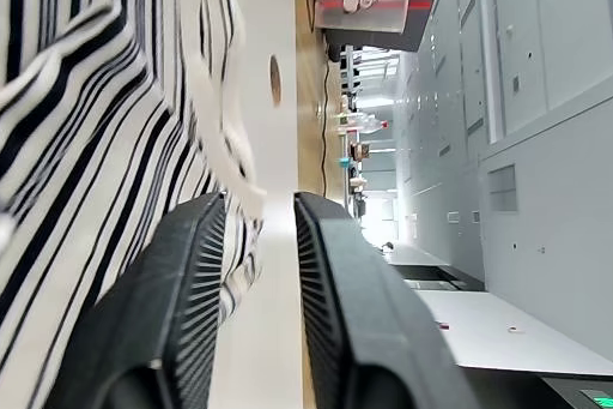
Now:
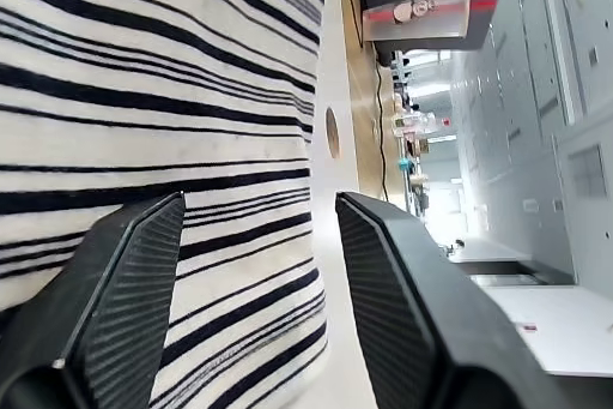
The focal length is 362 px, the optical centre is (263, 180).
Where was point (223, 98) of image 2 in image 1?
moved
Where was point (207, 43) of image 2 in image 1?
moved
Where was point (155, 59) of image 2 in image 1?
moved
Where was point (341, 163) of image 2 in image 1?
[278, 114]
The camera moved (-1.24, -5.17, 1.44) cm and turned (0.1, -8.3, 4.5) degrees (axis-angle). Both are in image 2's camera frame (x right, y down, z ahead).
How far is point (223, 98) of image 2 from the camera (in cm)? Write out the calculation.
Match in image 1: it moved, so can't triangulate
Depth ≈ 14.2 cm
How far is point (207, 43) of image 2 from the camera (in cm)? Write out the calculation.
Match in image 1: it moved, so can't triangulate
Depth ≈ 13.6 cm
